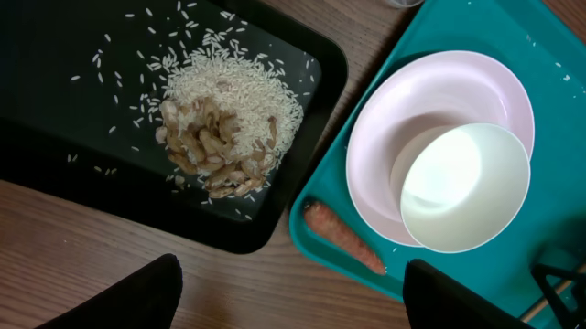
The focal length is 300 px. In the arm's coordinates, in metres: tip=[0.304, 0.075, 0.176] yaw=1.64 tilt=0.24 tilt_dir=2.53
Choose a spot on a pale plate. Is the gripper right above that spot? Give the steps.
Pale plate: at (456, 90)
Where the gripper would land: (262, 153)
Gap right in the image ~ 0.177 m
Gap up in the image ~ 0.055 m
Image right, in the arm's axes = (cos(yaw), sin(yaw)) = (cos(1.64), sin(1.64)) = (-0.069, 0.998)
Image up, in the arm's axes = (-sin(yaw), cos(yaw)) = (-0.998, -0.069)
Move = gap right * image right + gap up * image up = 0.177 * (-0.069, 0.998) + 0.055 * (-0.998, -0.069) = (-0.067, 0.173) m
Target = tip + move = (0.304, 0.075) + (-0.067, 0.173) = (0.237, 0.248) m
Distance to move = sqrt((-0.067)**2 + 0.173**2) = 0.186 m
Lined up (within 0.02 m)? 0.186 >= 0.02, so no
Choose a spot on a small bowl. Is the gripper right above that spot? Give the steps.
Small bowl: at (464, 188)
Where the gripper would land: (262, 153)
Gap right in the image ~ 0.202 m
Gap up in the image ~ -0.041 m
Image right, in the arm's axes = (cos(yaw), sin(yaw)) = (cos(1.64), sin(1.64)) = (-0.069, 0.998)
Image up, in the arm's axes = (-sin(yaw), cos(yaw)) = (-0.998, -0.069)
Move = gap right * image right + gap up * image up = 0.202 * (-0.069, 0.998) + (-0.041) * (-0.998, -0.069) = (0.027, 0.204) m
Target = tip + move = (0.304, 0.075) + (0.027, 0.204) = (0.331, 0.279) m
Distance to move = sqrt(0.027**2 + 0.204**2) = 0.206 m
Lined up (within 0.02 m)? 0.206 >= 0.02, so no
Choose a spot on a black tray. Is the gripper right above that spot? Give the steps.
Black tray: at (59, 112)
Where the gripper would land: (262, 153)
Gap right in the image ~ -0.159 m
Gap up in the image ~ 0.034 m
Image right, in the arm's axes = (cos(yaw), sin(yaw)) = (cos(1.64), sin(1.64)) = (-0.069, 0.998)
Image up, in the arm's axes = (-sin(yaw), cos(yaw)) = (-0.998, -0.069)
Move = gap right * image right + gap up * image up = -0.159 * (-0.069, 0.998) + 0.034 * (-0.998, -0.069) = (-0.023, -0.161) m
Target = tip + move = (0.304, 0.075) + (-0.023, -0.161) = (0.281, -0.086) m
Distance to move = sqrt((-0.023)**2 + (-0.161)**2) = 0.163 m
Lined up (within 0.02 m)? 0.163 >= 0.02, so no
